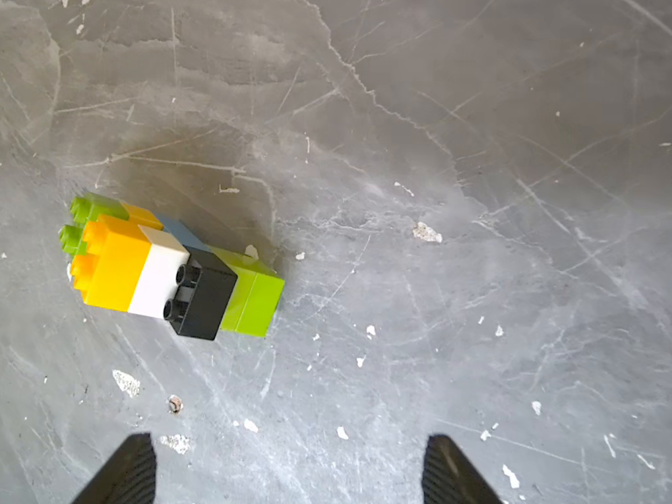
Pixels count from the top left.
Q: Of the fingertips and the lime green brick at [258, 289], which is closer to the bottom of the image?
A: the fingertips
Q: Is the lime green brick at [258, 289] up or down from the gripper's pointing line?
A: down
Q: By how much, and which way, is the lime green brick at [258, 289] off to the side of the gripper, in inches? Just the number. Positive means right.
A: -0.5
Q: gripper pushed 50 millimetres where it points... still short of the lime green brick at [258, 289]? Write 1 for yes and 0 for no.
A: 1
